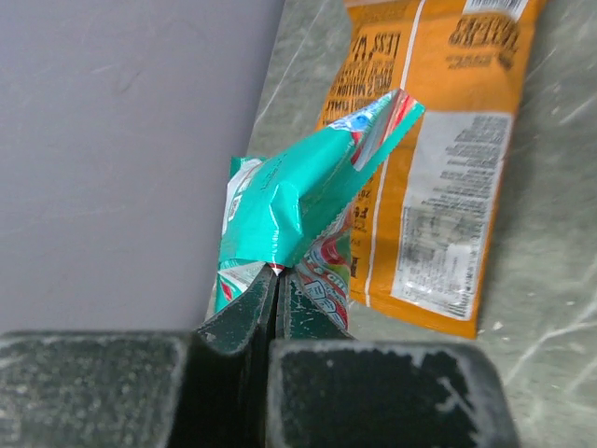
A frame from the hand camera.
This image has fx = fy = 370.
From the point at (190,73) to the table at (550,281) it is three hundred ninety-two millimetres.
The vector from the teal packet at (290,200) to the orange chip bag at (438,159) has a length of one hundred seventy-two millimetres.
The nearer to the camera, of the orange chip bag at (438,159) and the wall at (113,140), is the orange chip bag.
Of the table at (550,281) and the teal packet at (290,200), the more remote from the camera is the table.
The segment joining the point at (384,183) and the wall at (113,140) has a length of two hundred sixty-six millimetres.
Of the point at (204,270) and the point at (579,194), the more remote from the camera is the point at (204,270).
Of the point at (384,183) and the point at (190,73), the lower depth value goes to the point at (384,183).
